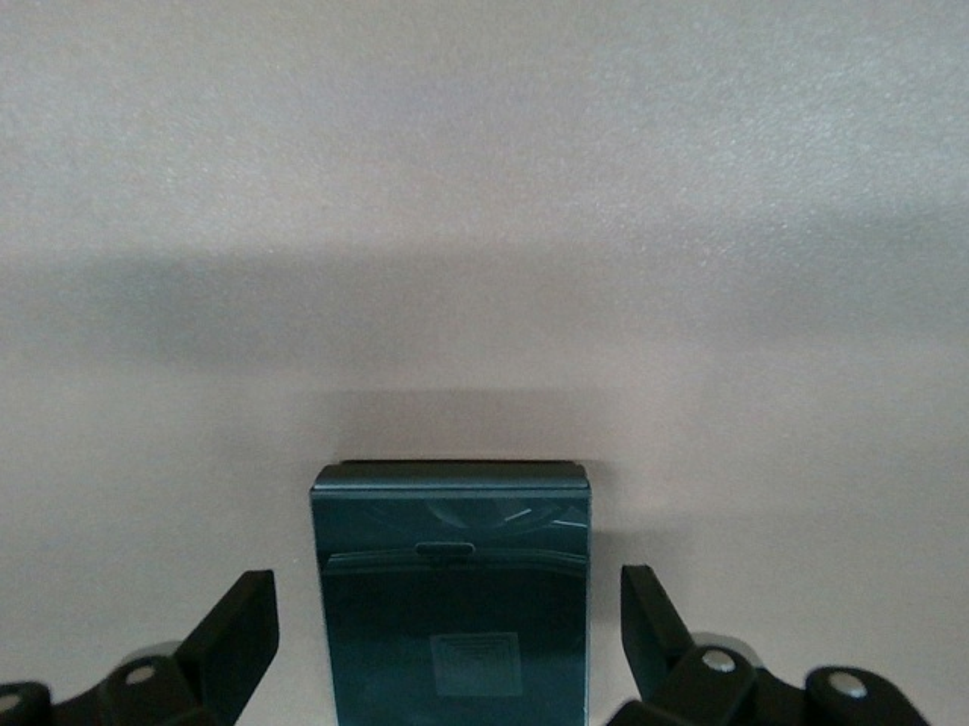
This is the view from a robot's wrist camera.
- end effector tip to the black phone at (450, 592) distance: 2cm
